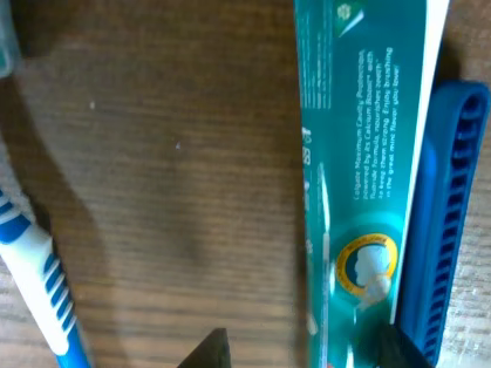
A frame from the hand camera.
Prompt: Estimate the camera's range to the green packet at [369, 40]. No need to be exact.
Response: 6 cm.

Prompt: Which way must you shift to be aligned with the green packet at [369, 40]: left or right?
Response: Right.

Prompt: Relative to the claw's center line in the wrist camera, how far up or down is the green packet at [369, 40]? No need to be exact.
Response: Up 7 cm.

